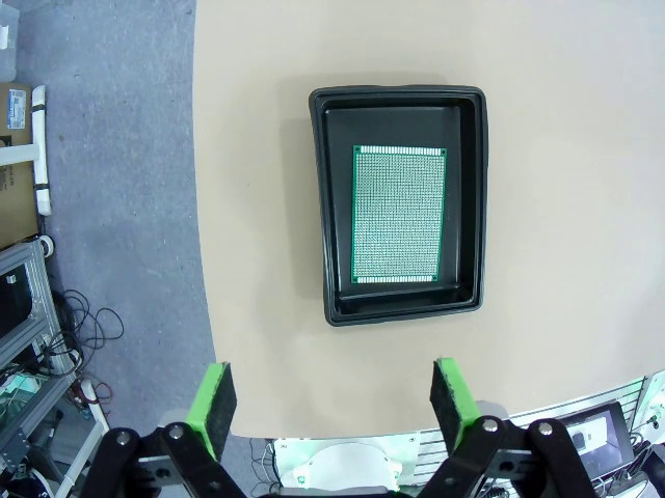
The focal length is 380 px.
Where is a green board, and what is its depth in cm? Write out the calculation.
Location: (398, 181)
Edges: (397, 282), (400, 146)
Span in the image = √((400 - 397)² + (282 - 146)²) = 136 px
Real span ≈ 11.9 cm
Distance from the camera = focal length · real span / span in the image = 380 · 11.9 / 136 = 33.2 cm
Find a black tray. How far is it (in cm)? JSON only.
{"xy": [409, 116], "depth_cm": 29.0}
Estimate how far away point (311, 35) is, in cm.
26.8
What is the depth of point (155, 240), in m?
1.18
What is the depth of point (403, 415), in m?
0.38
